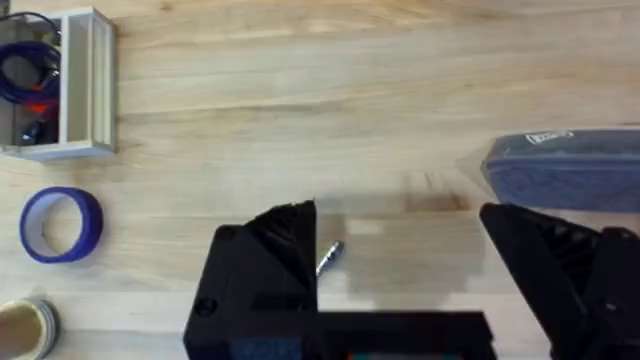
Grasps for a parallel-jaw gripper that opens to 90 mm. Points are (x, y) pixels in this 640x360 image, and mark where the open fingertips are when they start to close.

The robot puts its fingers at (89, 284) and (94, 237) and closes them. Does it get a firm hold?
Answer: No

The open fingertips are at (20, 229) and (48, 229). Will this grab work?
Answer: Yes

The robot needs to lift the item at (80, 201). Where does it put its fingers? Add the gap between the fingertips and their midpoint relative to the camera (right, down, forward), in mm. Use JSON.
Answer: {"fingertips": [[59, 270], [62, 246]], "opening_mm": 31, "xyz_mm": [-330, 96, 468]}

